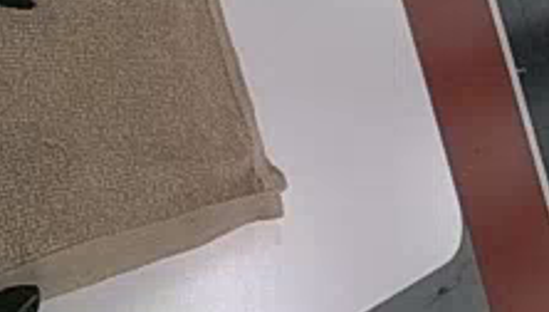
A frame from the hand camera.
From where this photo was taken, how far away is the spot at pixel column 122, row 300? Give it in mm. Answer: 236 mm.
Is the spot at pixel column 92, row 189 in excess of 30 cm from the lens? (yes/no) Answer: No.
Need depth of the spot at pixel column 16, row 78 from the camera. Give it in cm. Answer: 21.4 cm.
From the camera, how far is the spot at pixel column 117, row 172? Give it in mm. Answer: 236 mm.
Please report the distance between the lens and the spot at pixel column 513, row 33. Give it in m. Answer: 2.913 m.
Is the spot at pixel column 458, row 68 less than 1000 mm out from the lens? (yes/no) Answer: No.
